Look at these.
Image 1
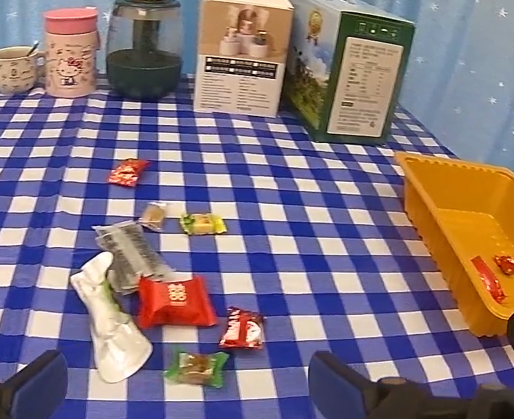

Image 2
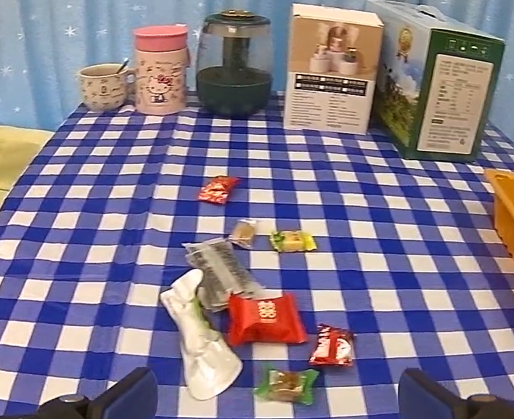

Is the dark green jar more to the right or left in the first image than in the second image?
left
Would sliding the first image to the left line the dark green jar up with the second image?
no
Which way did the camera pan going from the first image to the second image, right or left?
left
